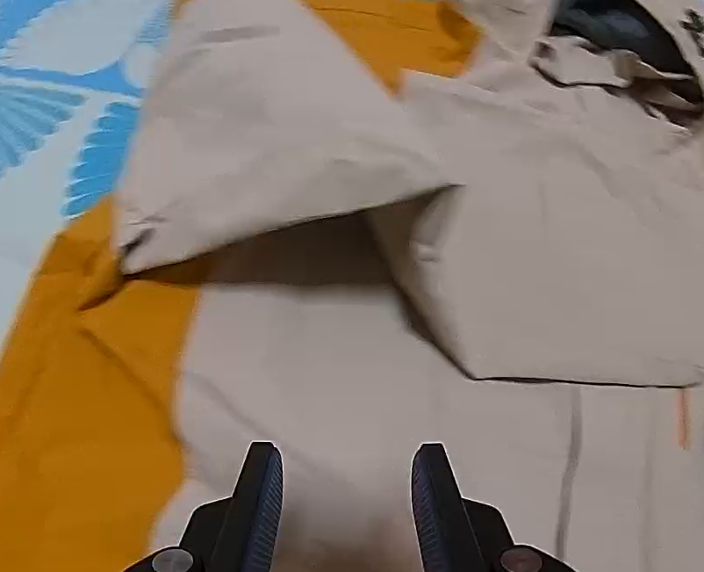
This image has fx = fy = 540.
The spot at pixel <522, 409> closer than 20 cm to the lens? no
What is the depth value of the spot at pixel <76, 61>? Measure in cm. 34.2 cm
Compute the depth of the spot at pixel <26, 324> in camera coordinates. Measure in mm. 245 mm
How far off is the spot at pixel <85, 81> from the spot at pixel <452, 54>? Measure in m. 0.271 m
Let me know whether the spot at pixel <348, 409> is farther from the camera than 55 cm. no
